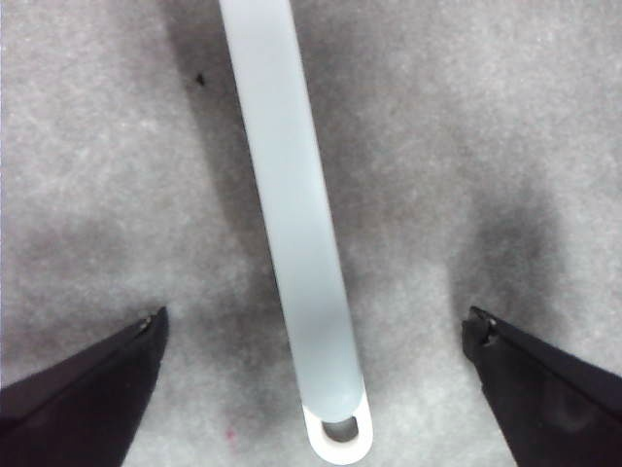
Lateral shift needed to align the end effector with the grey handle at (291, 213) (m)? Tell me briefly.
From here, 0.008m to the left.
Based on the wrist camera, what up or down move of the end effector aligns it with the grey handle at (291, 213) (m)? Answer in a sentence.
Go 0.034m up.
